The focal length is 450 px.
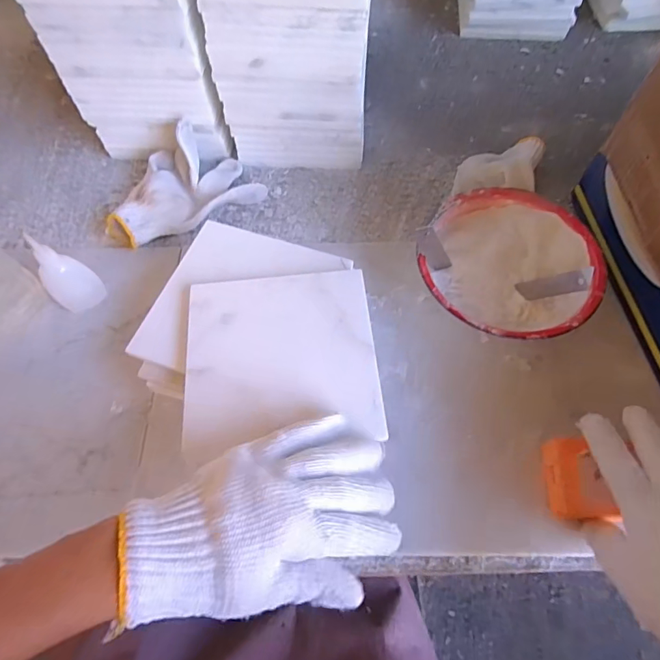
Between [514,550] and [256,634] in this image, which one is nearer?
[514,550]

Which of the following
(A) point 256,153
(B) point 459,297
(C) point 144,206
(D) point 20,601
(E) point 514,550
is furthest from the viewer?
(A) point 256,153

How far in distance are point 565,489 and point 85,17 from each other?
57.5 cm

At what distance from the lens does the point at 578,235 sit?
0.435m

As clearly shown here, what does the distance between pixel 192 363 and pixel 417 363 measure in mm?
202

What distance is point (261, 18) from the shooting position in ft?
1.348

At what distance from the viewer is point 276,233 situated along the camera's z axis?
0.508 metres

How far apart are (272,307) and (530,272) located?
0.248 meters

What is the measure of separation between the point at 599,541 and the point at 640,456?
0.072 metres

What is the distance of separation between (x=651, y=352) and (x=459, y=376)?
177mm

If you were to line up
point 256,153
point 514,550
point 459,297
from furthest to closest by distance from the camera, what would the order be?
point 256,153 > point 459,297 > point 514,550

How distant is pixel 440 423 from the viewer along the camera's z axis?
1.318 ft

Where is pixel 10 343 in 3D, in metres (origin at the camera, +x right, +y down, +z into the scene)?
(-0.300, 0.013, 0.422)

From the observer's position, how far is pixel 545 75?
24.58 inches

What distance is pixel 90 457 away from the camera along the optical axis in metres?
0.384

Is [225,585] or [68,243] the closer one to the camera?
[225,585]

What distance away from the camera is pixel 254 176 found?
551mm

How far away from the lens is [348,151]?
20.94 inches

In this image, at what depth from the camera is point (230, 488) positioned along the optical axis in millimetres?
255

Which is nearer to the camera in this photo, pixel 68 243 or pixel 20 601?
pixel 20 601

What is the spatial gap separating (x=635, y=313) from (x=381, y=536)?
33.4cm

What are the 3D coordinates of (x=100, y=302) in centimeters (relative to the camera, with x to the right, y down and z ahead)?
(-23.1, -2.8, 45.3)

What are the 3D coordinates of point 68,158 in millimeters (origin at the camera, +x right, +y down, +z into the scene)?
(-331, -217, 571)
